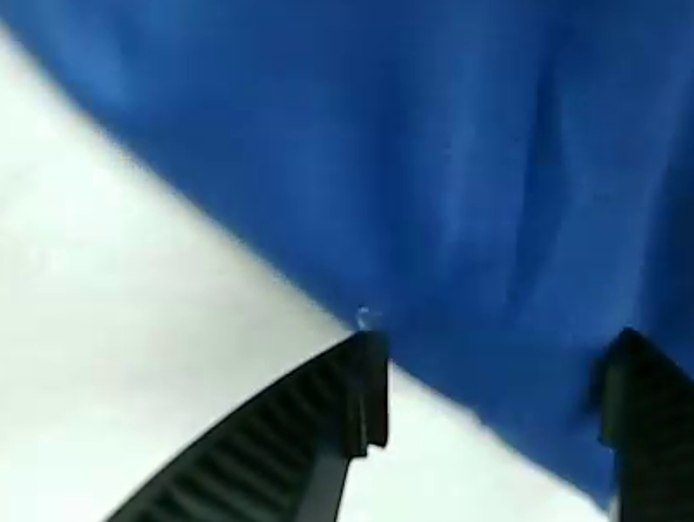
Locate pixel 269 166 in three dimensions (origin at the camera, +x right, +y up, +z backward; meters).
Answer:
(-0.013, 0.016, -0.135)

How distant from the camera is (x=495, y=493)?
0.167 metres

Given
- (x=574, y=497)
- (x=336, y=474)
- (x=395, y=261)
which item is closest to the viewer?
(x=336, y=474)

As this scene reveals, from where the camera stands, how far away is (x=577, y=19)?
0.397 feet

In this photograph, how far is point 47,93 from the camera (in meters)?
0.132

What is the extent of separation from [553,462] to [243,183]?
0.085 metres

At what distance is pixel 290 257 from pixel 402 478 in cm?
5.7

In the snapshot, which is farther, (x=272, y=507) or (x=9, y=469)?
(x=9, y=469)

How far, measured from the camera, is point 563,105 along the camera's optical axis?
0.417 ft

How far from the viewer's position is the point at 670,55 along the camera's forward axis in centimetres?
12.2

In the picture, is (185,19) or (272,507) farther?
(185,19)

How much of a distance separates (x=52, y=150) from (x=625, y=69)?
0.316 feet

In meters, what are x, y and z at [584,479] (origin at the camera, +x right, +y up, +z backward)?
(0.050, -0.046, -0.159)

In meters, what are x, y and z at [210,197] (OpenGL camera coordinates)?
(-0.024, 0.011, -0.138)

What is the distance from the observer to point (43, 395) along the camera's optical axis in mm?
161

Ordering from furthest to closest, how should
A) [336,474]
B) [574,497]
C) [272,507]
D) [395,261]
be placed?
[574,497] → [395,261] → [336,474] → [272,507]

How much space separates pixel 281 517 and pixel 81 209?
0.242ft

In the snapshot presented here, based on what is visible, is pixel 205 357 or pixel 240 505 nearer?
pixel 240 505

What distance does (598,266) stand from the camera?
0.133 meters

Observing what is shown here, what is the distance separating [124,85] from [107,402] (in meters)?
0.065

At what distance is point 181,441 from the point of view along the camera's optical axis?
0.541 ft

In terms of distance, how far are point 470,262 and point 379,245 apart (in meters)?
0.017

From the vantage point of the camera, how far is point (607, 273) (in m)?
0.134
